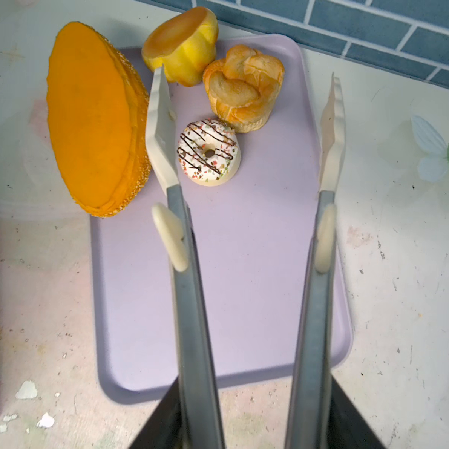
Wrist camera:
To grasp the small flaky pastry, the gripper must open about 0.083 metres.
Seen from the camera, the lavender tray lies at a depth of 0.298 metres.
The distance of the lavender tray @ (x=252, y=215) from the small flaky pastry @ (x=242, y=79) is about 0.140 metres.
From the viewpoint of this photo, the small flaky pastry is 0.277 metres away.
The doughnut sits 0.280 metres from the camera.
